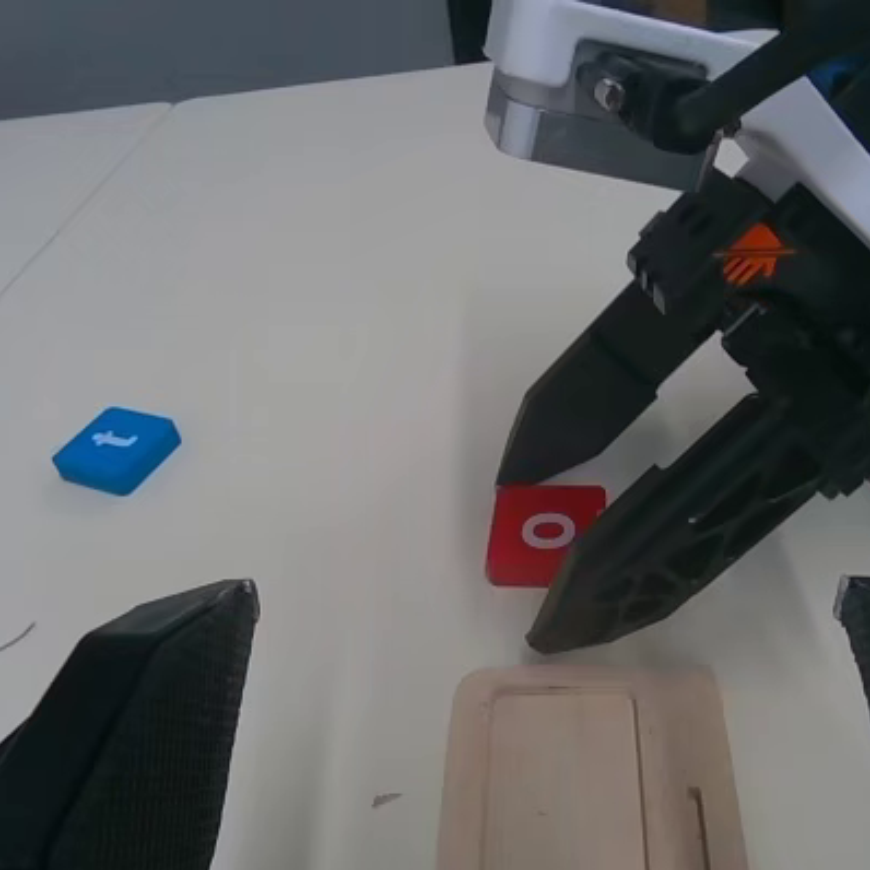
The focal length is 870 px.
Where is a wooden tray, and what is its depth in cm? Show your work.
Position in the image: (580, 840)
Edges: (438, 857), (744, 857)
Size in the image = 744 - 438 = 306 px
Actual size ≈ 6.7 cm
Distance = focal length * actual size / size in the image = 870 * 6.7 / 306 = 19.0 cm
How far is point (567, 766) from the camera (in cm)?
20.4
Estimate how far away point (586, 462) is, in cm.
28.6
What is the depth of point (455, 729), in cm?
21.7
